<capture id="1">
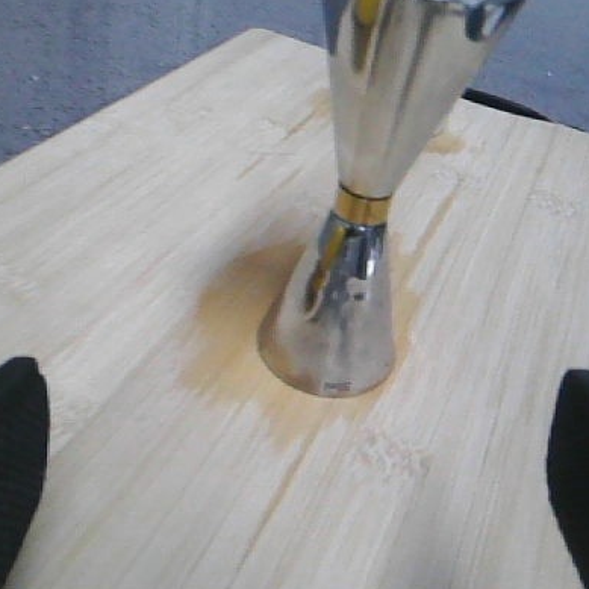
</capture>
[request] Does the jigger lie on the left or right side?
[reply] right
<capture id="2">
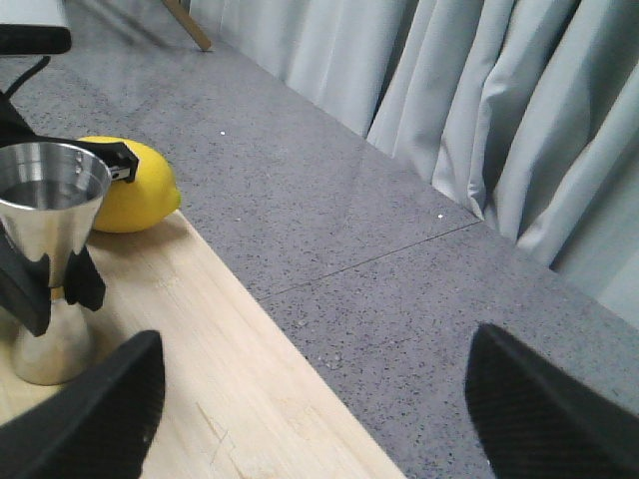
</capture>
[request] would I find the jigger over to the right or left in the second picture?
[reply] left
